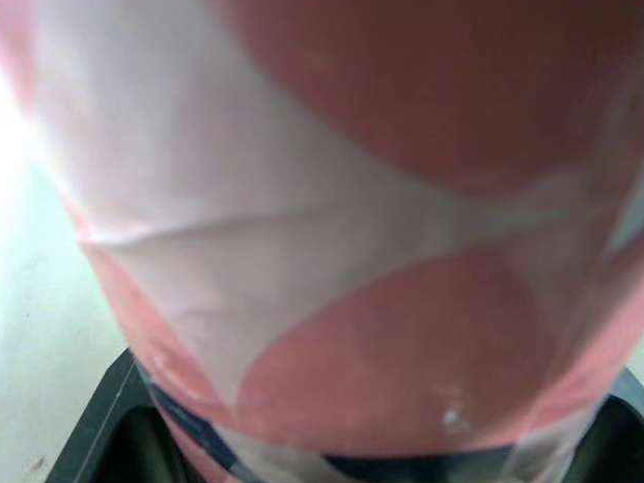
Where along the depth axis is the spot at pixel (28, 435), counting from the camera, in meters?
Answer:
0.107
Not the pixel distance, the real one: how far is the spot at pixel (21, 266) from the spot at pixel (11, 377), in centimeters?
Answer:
3.5
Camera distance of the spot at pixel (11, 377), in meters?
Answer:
0.114
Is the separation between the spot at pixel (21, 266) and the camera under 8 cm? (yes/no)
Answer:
no
